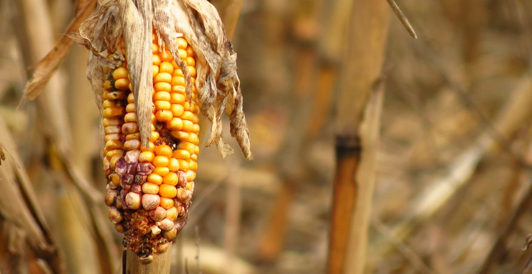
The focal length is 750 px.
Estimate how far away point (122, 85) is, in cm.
41.7
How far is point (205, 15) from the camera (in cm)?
43.3
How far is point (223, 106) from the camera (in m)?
0.46
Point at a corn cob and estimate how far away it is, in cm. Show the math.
Location: (157, 164)
Opposite edges: (146, 260), (155, 34)
Span in the image = sqrt((155 - 146)**2 + (260 - 34)**2) = 226 px
Actual span ~ 12.5 cm
Distance from the camera = focal length * actual span / span in the image = 750 * 12.5 / 226 = 41.5 cm
